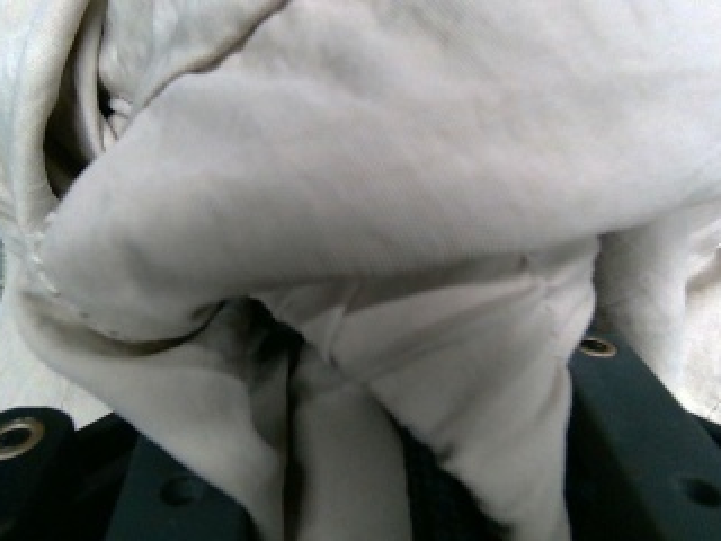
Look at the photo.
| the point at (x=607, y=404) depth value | 0.07 m |
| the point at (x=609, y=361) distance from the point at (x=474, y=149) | 0.04 m |
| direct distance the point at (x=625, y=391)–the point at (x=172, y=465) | 0.06 m |
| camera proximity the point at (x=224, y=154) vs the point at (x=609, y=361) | The point at (x=224, y=154) |
